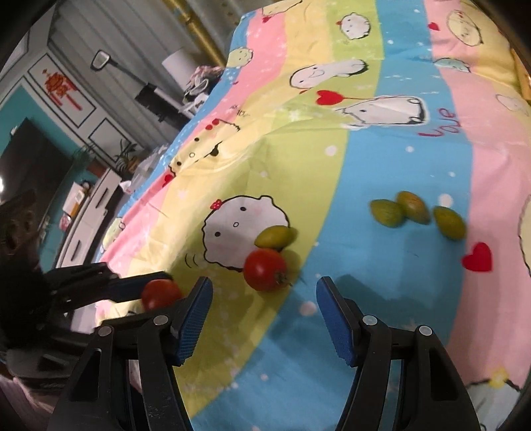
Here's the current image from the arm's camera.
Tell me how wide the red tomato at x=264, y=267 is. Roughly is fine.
32 millimetres
